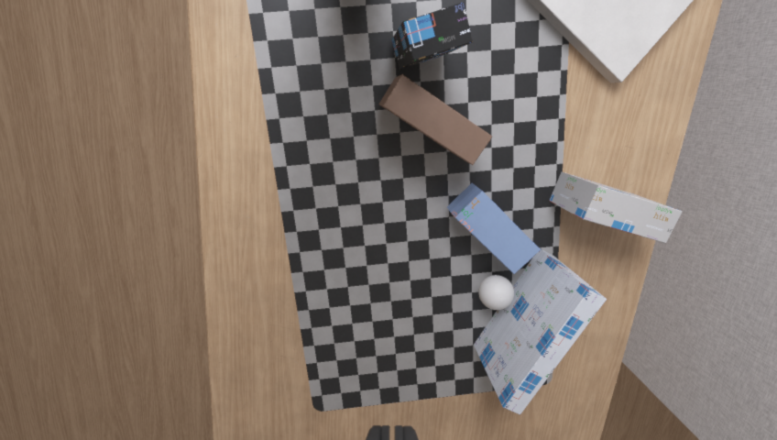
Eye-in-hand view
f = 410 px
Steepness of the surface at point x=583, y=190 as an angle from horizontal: 90°
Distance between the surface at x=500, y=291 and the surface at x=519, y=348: 6.7 centimeters
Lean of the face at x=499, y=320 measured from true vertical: 0°
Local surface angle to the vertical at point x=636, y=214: 90°
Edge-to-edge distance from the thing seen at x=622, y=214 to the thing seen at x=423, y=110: 12.4 centimeters
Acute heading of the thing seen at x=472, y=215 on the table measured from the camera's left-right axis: 44°
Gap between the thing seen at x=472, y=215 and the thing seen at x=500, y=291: 1.5 centimeters
